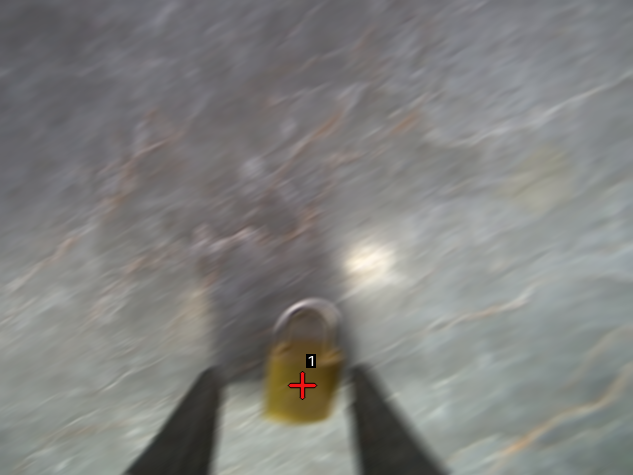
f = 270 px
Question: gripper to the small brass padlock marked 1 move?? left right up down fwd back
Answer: right by 0.8 cm, up by 0.5 cm and back by 0.3 cm

